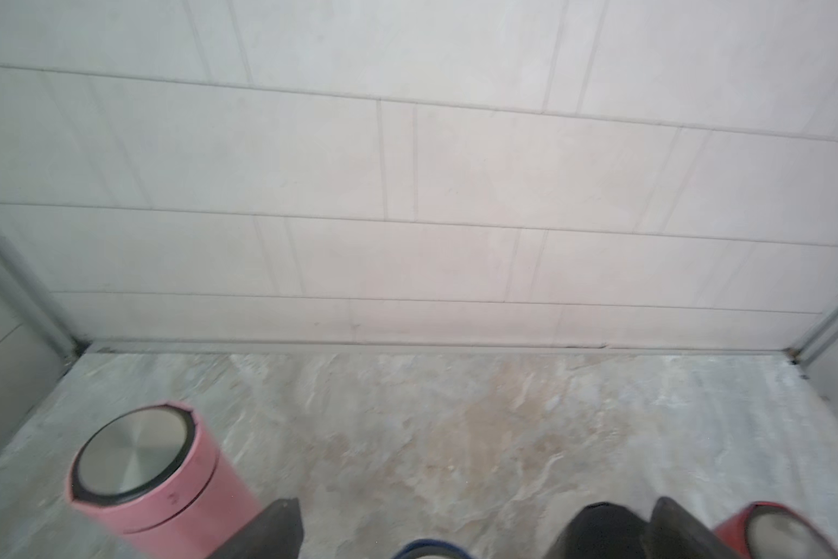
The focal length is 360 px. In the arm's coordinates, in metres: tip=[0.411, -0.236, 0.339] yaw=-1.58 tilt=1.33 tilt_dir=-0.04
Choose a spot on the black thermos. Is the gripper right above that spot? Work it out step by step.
Black thermos: at (599, 547)
Spot straight below the gripper: below the picture
Gap right in the picture ~ 0.079 m
Gap up in the picture ~ 0.027 m
Picture right, in the arm's axes = (cos(yaw), sin(yaw)) = (cos(-1.58), sin(-1.58)) = (-0.009, -1.000)
Picture up, in the arm's axes = (-sin(yaw), cos(yaw)) = (1.000, -0.009)
Move = gap right * picture right + gap up * picture up = 0.079 * (-0.009, -1.000) + 0.027 * (1.000, -0.009) = (0.026, -0.079) m
Target = tip + move = (0.411, -0.236) + (0.026, -0.079) = (0.437, -0.315) m
Length of the move = sqrt(0.026**2 + (-0.079)**2) = 0.083 m
Lined up (within 0.02 m)? 0.083 >= 0.02, so no
